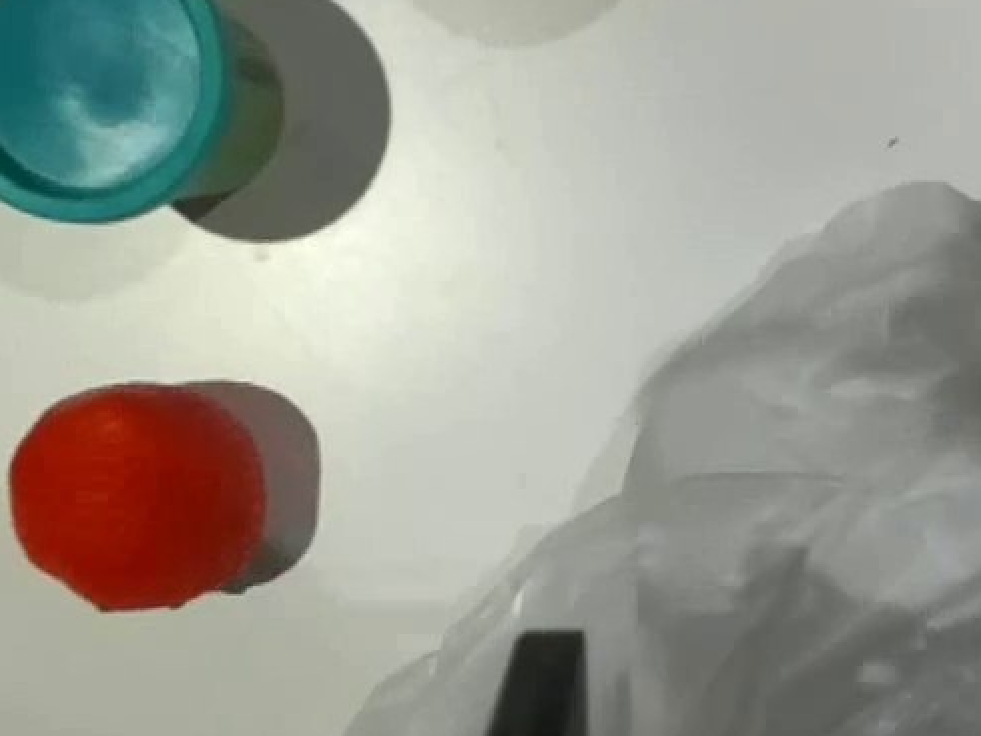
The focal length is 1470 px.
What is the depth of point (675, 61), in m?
0.29
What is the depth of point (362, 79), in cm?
29.2
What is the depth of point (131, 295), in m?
0.30
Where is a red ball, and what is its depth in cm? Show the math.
Position in the image: (135, 476)
Edges: (138, 386), (138, 608)
Size in the image = 608 - 386 = 222 px
True size ≈ 4.1 cm
Depth = focal length * true size / size in the image = 1470 * 4.1 / 222 = 27.1 cm
